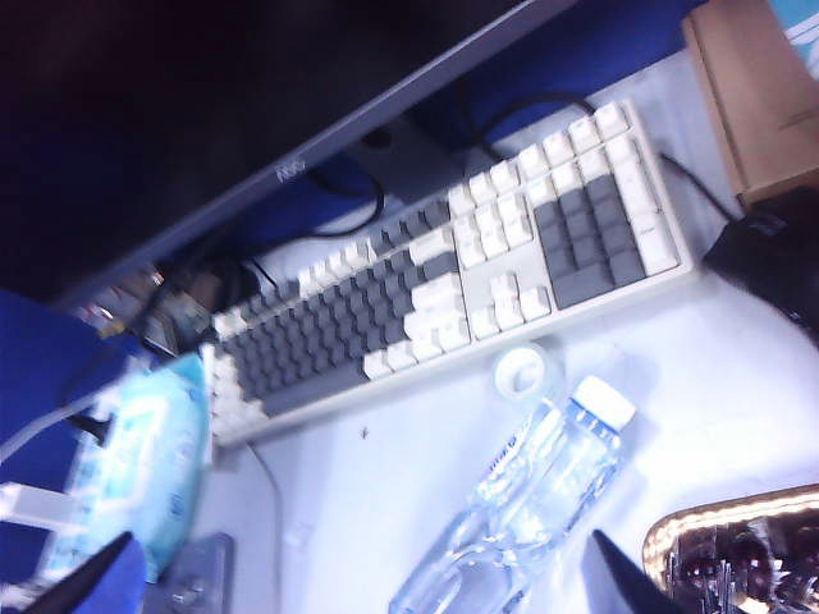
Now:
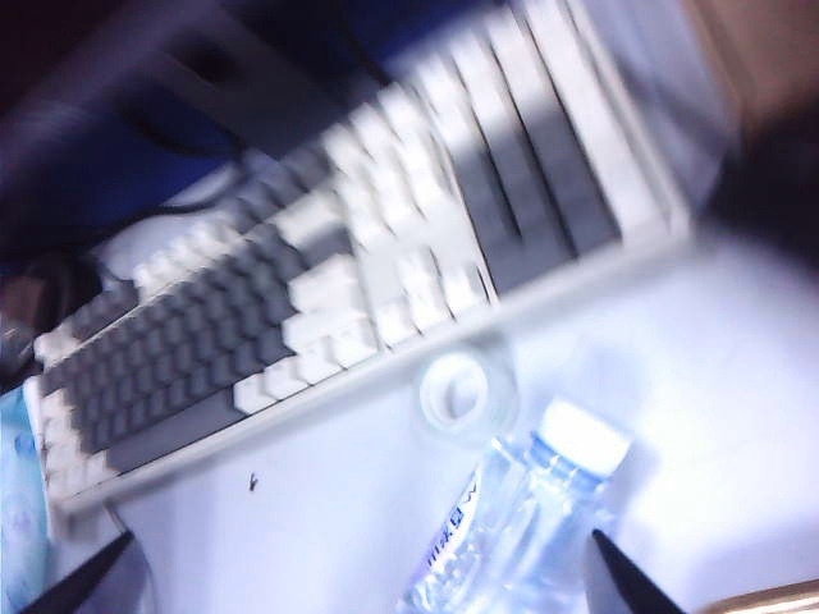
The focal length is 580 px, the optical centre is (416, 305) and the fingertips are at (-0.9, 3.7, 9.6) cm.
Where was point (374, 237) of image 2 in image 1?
[475, 262]
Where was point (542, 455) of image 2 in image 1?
[574, 411]
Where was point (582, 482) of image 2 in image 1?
[600, 430]
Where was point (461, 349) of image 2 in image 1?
[528, 345]
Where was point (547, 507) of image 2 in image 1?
[573, 442]
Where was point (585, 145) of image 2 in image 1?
[627, 209]
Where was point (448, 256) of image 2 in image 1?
[526, 279]
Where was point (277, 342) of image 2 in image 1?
[398, 329]
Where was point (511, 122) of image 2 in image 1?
[578, 190]
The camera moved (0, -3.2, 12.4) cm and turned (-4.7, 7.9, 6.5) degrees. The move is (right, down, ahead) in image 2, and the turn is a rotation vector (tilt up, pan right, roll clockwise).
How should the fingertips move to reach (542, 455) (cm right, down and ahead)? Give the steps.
In image 1: (574, 411)
Lens distortion: small
With the camera's turn undone = (574, 411) rotated by (4.7, -7.9, -6.5) degrees = (497, 347)
Disparity in y = 347 − 455 = -108 px
Pixels from centre = 347 − 305 = 42 px
Depth = (focal length × move down − pixels from centre × move ahead) ÷ disparity = (580 × (-3.2) − 42 × 12.4) ÷ (-108) = (-1856 − 520.8) ÷ (-108) = -2376.8 ÷ (-108) = 22.0 cm
Right of the camera = (x − centre x) × depth ÷ focal length = (542 − 416) × 22.0 ÷ 580 = 4.8 cm
Down from the camera = (y − centre y) × depth ÷ focal length = (455 − 305) × 22.0 ÷ 580 = 5.7 cm
Offset = (right, down, depth) − fingertips = (4.8, 5.7, 22.0) − (-0.9, 3.7, 9.6) = (5.7, 2.0, 12.4) cm
Would the fingertips close on that exact spot? no
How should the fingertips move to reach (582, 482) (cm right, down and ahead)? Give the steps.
In image 1: (600, 430)
Lens distortion: small
With the camera's turn undone = (600, 430) rotated by (4.7, -7.9, -6.5) degrees = (523, 362)
Disparity in y = 362 − 482 = -120 px
Pixels from centre = 362 − 305 = 57 px
Depth = (focal length × move down − pixels from centre × move ahead) ÷ disparity = (580 × (-3.2) − 57 × 12.4) ÷ (-120) = (-1856 − 706.8) ÷ (-120) = -2562.8 ÷ (-120) = 21.4 cm
Right of the camera = (x − centre x) × depth ÷ focal length = (582 − 416) × 21.4 ÷ 580 = 6.1 cm
Down from the camera = (y − centre y) × depth ÷ focal length = (482 − 305) × 21.4 ÷ 580 = 6.5 cm
Offset = (right, down, depth) − fingertips = (6.1, 6.5, 21.4) − (-0.9, 3.7, 9.6) = (7.0, 2.8, 11.8) cm
Would the fingertips close on that exact spot? no
